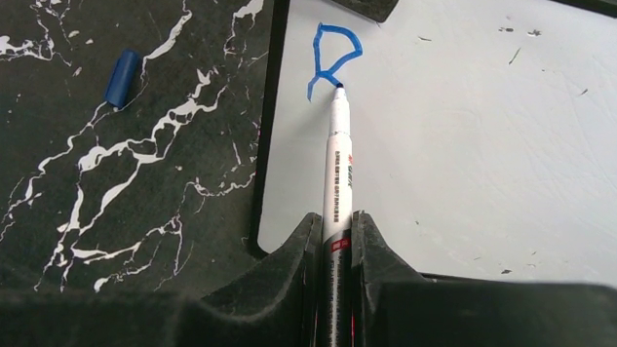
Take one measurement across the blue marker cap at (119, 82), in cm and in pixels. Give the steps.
Physical size ~ 4.1 cm
Opposite edges: (113, 105), (129, 50)
Apparent size = sqrt((129 - 113)**2 + (105 - 50)**2) = 57 px
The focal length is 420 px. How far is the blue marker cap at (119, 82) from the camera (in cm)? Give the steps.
Distance from the camera = focal length * physical size / apparent size = 420 * 4.1 / 57 = 30.2 cm
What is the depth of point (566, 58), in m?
0.179
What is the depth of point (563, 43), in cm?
17.4
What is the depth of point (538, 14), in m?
0.165
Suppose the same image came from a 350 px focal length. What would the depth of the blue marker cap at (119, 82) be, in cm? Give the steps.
Distance from the camera = focal length * physical size / apparent size = 350 * 4.1 / 57 = 25.2 cm
